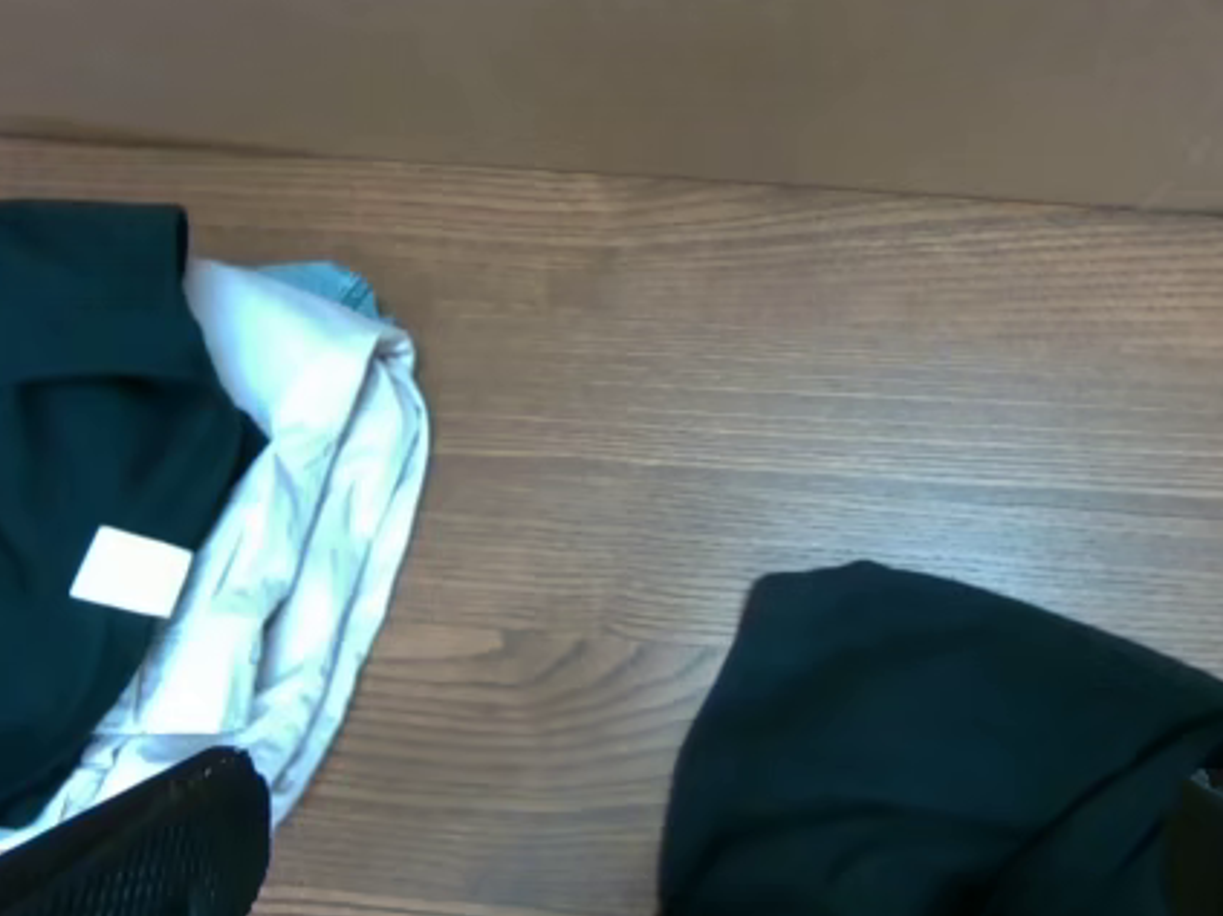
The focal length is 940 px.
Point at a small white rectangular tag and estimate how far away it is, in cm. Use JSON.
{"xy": [134, 567], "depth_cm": 34.2}
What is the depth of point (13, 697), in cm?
33.1
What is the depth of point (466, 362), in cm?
49.3
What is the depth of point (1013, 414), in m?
0.487
